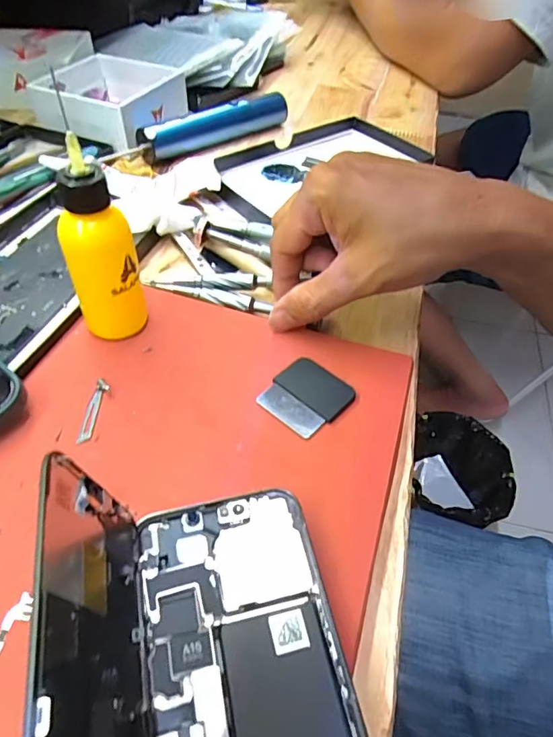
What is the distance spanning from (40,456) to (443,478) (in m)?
0.837

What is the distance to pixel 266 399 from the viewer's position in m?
0.260

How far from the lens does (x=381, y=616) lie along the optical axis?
199mm

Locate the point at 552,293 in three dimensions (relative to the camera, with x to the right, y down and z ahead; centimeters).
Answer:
(15.6, -4.2, 27.7)

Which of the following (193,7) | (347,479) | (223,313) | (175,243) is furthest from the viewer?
(193,7)

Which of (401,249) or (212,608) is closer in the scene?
(212,608)

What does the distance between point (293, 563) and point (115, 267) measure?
6.52 inches

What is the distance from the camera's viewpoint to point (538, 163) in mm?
713

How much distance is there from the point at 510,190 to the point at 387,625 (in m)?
0.215

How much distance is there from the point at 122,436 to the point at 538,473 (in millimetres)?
1007

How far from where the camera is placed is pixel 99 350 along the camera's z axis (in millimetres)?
275

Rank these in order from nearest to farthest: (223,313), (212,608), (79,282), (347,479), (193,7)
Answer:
(212,608)
(347,479)
(79,282)
(223,313)
(193,7)

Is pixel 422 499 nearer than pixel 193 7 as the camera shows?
No

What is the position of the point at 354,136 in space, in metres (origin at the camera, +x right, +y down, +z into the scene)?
(0.075, -0.223, 0.470)

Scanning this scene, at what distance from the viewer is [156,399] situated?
25.8cm

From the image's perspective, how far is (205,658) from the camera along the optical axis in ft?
0.568

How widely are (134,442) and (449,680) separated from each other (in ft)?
0.821

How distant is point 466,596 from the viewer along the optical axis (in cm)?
32.4

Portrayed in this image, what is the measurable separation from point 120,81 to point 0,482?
424 mm

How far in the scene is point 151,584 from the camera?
18.6 centimetres

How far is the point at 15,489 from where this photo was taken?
219mm

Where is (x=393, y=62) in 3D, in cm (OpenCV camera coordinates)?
(14.5, -37.7, 60.3)

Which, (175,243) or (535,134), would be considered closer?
(175,243)
